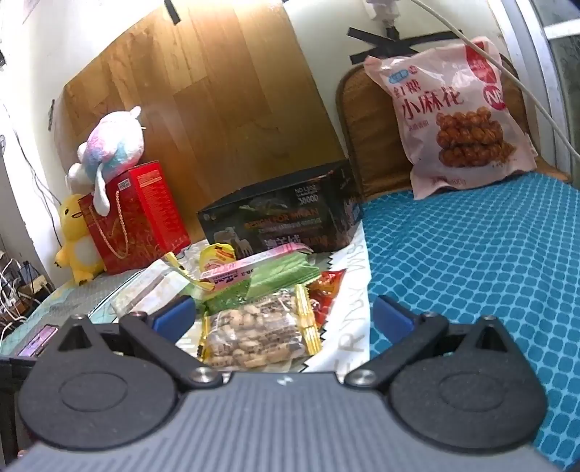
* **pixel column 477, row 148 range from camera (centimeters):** 27.1
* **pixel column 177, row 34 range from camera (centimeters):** 39.0
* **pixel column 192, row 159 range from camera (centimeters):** 49.0
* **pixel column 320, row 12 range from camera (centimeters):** 34.2
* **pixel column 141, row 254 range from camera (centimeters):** 47.8
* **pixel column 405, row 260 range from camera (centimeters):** 21.2
